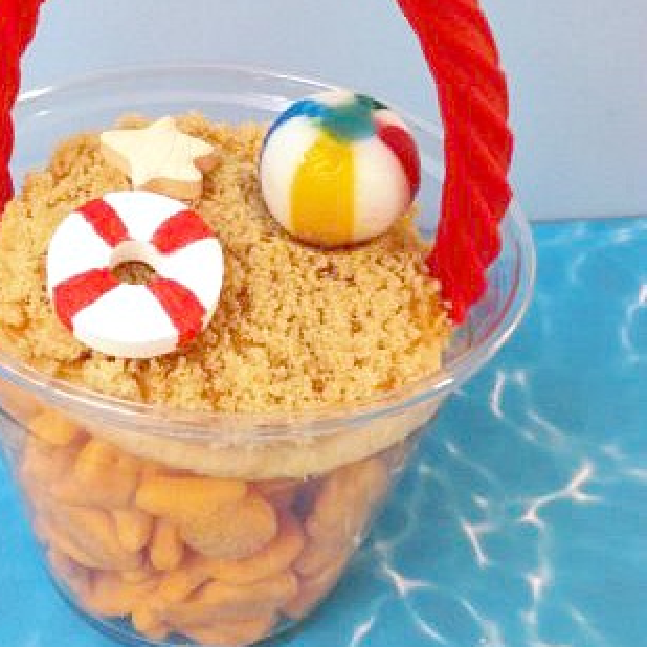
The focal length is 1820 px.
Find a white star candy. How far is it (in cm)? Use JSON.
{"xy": [160, 158], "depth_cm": 27.9}
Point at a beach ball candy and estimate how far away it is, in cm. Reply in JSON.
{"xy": [338, 168], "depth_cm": 26.4}
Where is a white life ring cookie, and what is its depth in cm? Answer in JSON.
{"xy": [132, 302], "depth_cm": 25.4}
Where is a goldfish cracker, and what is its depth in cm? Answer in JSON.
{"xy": [233, 601], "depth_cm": 27.5}
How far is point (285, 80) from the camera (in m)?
0.32
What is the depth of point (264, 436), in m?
0.25
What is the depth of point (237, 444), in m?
0.25
